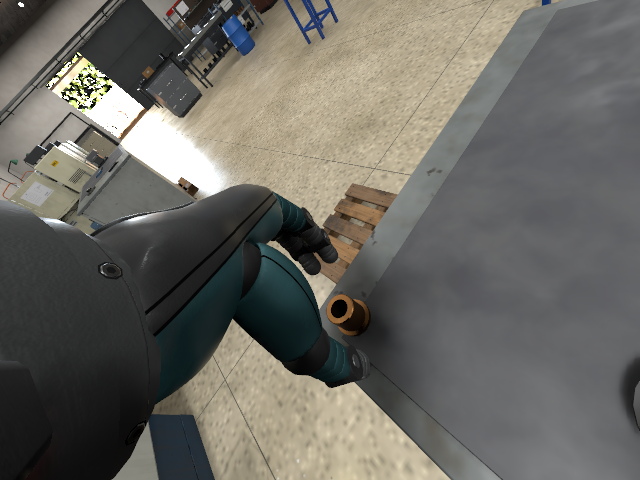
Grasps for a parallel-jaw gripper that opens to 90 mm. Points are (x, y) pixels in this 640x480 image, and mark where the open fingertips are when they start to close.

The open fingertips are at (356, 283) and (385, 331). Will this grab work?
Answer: No

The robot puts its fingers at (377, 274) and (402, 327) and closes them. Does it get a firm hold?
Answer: No

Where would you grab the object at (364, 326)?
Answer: [[340, 339], [364, 295]]

